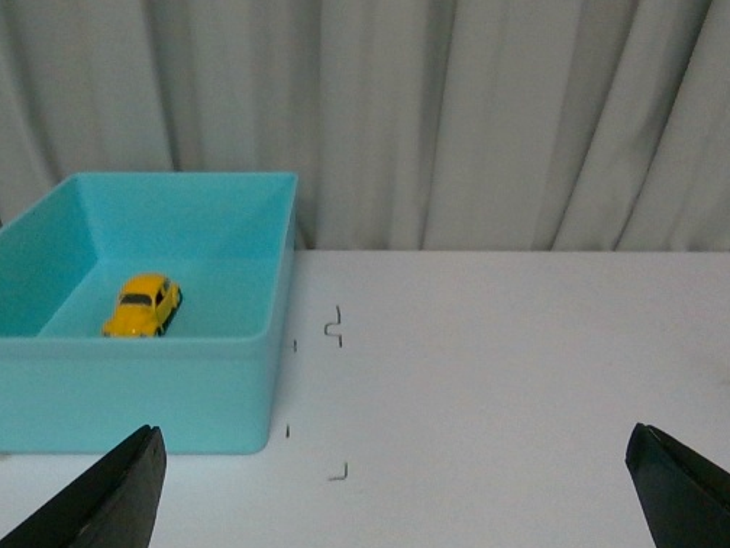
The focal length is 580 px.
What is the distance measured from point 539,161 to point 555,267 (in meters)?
0.14

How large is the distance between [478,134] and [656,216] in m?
0.23

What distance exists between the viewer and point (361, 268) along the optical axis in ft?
2.20

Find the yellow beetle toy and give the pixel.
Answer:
(142,308)

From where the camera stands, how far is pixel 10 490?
0.38 metres

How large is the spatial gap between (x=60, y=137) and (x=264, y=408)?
375 mm

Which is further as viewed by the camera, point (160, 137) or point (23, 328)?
point (160, 137)

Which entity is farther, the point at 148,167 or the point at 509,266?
the point at 509,266

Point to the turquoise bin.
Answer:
(133,395)

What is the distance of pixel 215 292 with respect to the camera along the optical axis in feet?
1.95

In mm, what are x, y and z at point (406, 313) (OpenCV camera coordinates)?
(41, 41, 588)

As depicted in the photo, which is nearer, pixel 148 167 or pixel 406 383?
pixel 406 383

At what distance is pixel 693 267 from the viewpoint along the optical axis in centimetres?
71.3

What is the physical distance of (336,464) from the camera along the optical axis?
0.42 meters

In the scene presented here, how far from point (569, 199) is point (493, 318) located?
169 mm

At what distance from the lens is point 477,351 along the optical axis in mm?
542

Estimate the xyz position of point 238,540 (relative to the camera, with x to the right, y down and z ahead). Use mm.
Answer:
(-82, 171, 359)

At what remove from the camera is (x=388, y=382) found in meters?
0.50

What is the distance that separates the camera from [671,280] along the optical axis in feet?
2.23
